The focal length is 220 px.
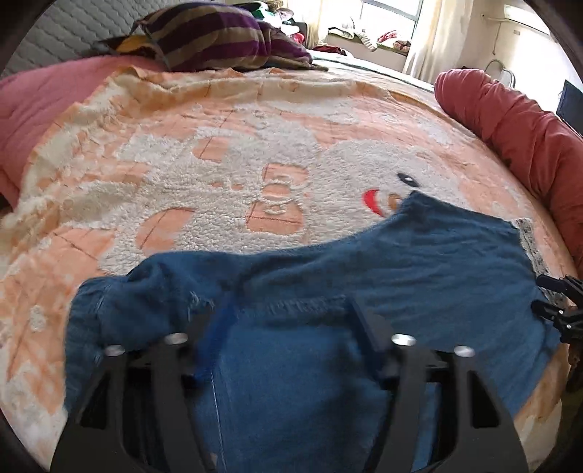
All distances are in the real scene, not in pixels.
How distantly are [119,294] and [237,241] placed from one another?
4.00 inches

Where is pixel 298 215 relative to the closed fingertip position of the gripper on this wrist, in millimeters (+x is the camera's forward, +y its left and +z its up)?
(58, -8, 56)

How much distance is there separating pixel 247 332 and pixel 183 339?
0.147ft

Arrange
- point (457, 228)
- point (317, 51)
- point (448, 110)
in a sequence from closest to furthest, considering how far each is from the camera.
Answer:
1. point (457, 228)
2. point (448, 110)
3. point (317, 51)

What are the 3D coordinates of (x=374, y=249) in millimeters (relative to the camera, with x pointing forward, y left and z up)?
(152, -61, -6)

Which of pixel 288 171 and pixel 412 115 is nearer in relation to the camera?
pixel 288 171

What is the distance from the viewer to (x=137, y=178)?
19.5 cm

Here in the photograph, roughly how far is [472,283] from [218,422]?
208mm

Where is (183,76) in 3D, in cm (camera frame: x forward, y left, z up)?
(33.7, 22.2, 34.5)

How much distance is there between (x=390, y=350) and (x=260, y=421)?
6.5cm

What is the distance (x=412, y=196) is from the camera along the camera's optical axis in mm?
187

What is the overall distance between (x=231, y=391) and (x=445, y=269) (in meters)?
0.17

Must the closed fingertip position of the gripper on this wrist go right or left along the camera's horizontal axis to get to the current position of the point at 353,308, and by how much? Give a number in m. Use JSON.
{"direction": "right", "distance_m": 0.030}

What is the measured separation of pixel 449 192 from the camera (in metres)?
0.25

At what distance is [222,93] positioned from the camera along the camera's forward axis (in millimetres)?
336

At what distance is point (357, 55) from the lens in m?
1.81

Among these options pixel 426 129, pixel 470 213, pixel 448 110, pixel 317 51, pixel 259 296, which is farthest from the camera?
pixel 317 51

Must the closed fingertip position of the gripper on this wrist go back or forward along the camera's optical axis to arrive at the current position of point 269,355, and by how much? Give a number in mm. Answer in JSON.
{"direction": "back", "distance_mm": 31}

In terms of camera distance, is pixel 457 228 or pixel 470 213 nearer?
pixel 457 228

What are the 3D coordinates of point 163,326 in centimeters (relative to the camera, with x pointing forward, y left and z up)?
(7.6, 5.2, -3.5)

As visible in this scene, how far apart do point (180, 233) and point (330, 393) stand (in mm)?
152

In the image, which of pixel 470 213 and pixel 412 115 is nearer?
pixel 470 213

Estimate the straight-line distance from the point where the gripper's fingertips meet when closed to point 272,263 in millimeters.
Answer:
23

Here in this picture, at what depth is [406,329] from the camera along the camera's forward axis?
119 millimetres

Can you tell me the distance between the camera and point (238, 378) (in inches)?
3.43

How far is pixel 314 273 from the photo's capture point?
13.6cm

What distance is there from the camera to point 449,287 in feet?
0.46
